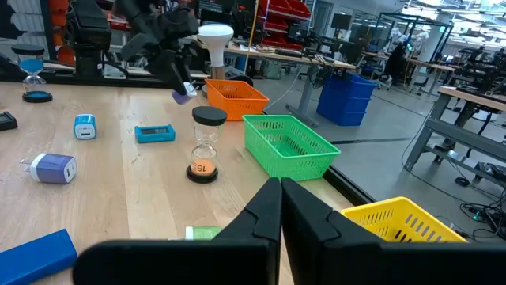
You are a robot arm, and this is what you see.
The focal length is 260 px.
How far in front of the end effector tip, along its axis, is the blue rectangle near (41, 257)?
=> 71 mm along the approach axis.
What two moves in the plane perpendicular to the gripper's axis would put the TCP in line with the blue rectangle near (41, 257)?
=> That's 191 mm to the left and 109 mm down.
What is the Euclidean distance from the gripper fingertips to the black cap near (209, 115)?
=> Around 244 mm to the black cap near (209, 115).
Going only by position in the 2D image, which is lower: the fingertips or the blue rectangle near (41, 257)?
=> The blue rectangle near (41, 257) is lower in the 2D image.
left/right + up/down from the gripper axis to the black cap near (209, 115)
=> The alignment correction needed for the black cap near (209, 115) in the gripper frame is 69 mm to the left and 27 mm down.
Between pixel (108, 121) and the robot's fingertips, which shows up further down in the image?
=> In the image, the robot's fingertips appear further down.
